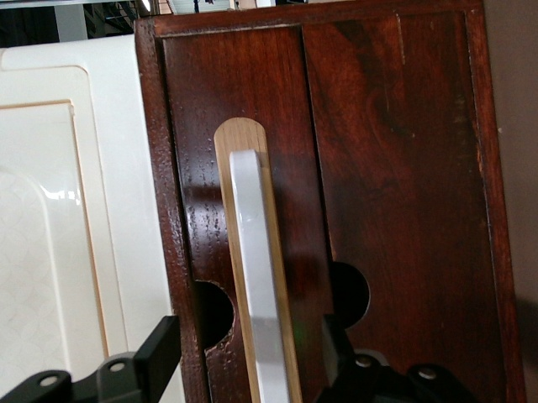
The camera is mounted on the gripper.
Which one, up or down in the camera frame, makes the tool point straight at the white bar handle @ (261, 285)?
up
